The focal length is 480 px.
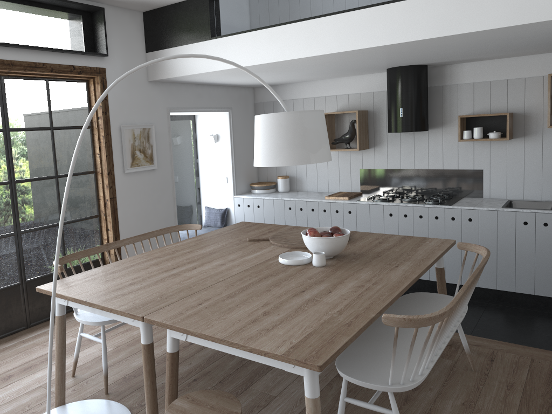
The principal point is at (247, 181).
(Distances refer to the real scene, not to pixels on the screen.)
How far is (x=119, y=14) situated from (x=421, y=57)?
2.88 meters

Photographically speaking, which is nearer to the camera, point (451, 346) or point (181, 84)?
point (451, 346)

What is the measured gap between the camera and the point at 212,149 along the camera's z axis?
248 inches

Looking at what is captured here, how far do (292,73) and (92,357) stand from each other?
3.24 metres

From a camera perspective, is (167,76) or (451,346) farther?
(167,76)

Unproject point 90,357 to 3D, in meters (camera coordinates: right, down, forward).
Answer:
(-1.16, 1.29, 3.51)

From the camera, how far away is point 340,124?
19.0 feet

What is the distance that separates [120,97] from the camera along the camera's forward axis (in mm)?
4666

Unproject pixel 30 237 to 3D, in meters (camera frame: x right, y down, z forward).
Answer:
(-1.88, 0.48, 4.10)

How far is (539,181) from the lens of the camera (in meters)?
4.64

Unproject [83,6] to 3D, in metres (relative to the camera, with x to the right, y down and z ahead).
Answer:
(-1.48, -1.57, 4.26)

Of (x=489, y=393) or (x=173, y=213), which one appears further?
(x=173, y=213)

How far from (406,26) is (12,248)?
3.55 m

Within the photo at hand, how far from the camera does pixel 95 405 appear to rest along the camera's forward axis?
284 centimetres

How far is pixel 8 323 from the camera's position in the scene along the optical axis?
397cm

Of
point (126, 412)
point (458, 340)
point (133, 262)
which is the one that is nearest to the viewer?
point (126, 412)

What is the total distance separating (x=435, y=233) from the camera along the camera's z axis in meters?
4.72

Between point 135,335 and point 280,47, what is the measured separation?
264 centimetres

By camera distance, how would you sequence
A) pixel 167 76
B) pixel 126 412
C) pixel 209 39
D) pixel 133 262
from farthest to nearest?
pixel 167 76
pixel 209 39
pixel 133 262
pixel 126 412

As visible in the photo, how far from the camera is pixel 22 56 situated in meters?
3.86

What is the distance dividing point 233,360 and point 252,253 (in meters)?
0.77

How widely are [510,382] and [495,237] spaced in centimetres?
183

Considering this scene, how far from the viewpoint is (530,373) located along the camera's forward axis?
116 inches
